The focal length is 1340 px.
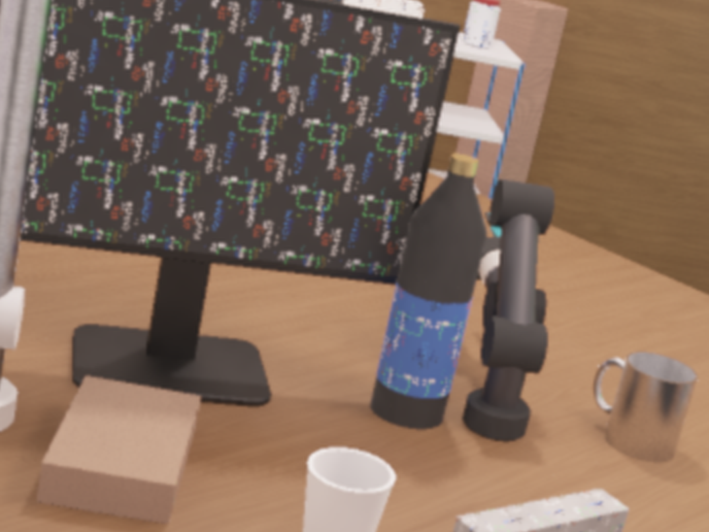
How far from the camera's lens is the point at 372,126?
1488 millimetres

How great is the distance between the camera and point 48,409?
1.400m

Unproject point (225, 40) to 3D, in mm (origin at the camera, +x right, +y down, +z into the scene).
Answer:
(-137, -240, 1423)

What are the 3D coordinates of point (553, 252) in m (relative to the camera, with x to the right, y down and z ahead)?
(0.343, -0.023, 2.293)

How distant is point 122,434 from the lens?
129.1cm

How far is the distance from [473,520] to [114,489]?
334 mm

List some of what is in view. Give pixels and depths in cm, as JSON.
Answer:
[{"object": "box", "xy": [120, 450], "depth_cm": 126.0}, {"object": "bottle", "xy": [431, 302], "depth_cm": 147.1}, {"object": "monitor", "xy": [215, 147], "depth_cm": 146.3}]

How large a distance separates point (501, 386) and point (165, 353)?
1.272ft

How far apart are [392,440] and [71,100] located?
505mm

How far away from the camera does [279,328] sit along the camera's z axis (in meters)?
1.727

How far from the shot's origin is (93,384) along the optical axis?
1.379 metres

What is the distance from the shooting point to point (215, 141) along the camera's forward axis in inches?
57.51

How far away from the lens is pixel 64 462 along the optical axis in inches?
47.99

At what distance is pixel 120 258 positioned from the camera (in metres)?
1.855

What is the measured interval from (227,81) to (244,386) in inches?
13.52
